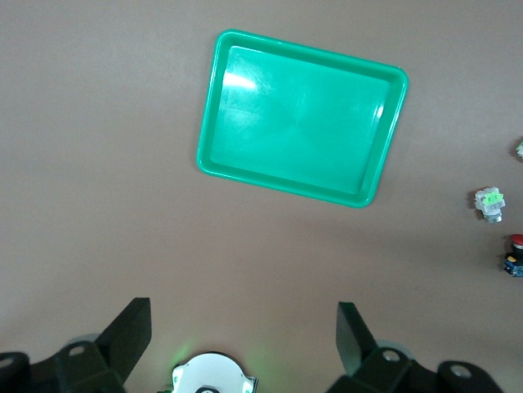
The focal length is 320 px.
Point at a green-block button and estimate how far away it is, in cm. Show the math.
Location: (489, 204)
Edge pixels: (486, 187), (494, 222)
Apparent span = √((494 - 486)² + (222 - 187)²) = 36 px
True span ≈ 6.9 cm
Distance from the camera = focal length × true span / apparent span = 320 × 6.9 / 36 = 61.3 cm
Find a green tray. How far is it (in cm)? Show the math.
Location: (302, 115)
Edge pixels: (206, 98), (390, 141)
Apparent span = √((390 - 206)² + (141 - 98)²) = 189 px
True span ≈ 33.6 cm
Distance from the camera = focal length × true span / apparent span = 320 × 33.6 / 189 = 56.9 cm
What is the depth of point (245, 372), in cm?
72.7
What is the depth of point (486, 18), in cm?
52.9
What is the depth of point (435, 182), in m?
0.601
